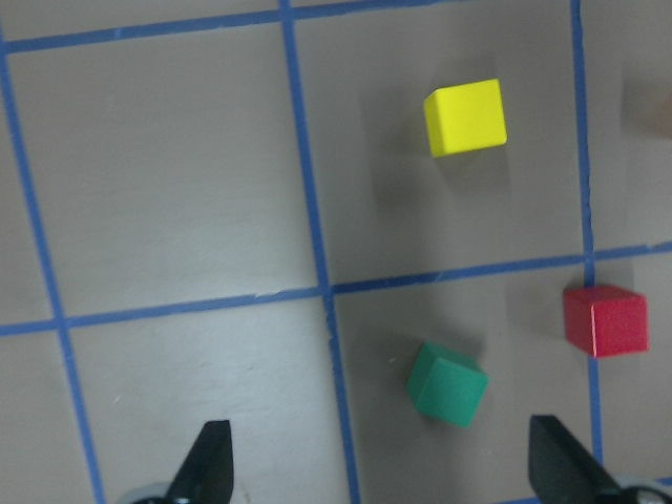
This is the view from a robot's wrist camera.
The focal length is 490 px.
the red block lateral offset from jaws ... 0.225 metres right
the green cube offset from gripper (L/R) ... 0.085 metres right
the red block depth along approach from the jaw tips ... 0.270 metres
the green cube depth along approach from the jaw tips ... 0.273 metres
